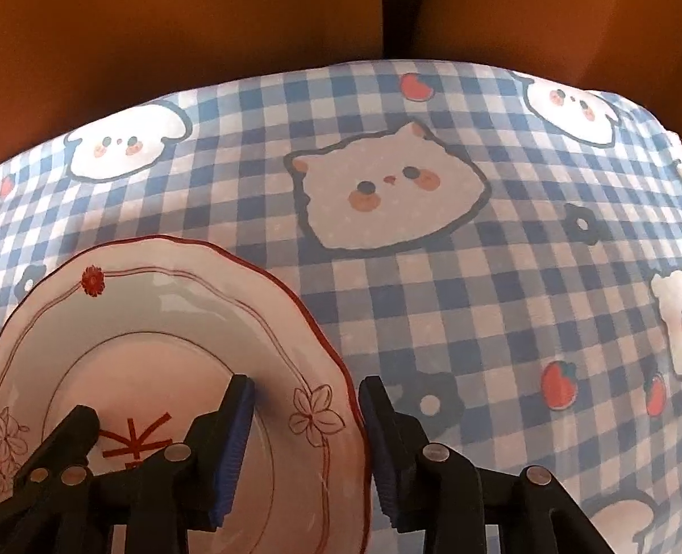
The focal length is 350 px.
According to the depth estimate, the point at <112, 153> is 0.194 m from the camera.
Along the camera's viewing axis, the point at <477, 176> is 0.181 m out.
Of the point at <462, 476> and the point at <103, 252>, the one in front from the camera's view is the point at <462, 476>.
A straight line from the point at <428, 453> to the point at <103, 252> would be 0.139 m long.
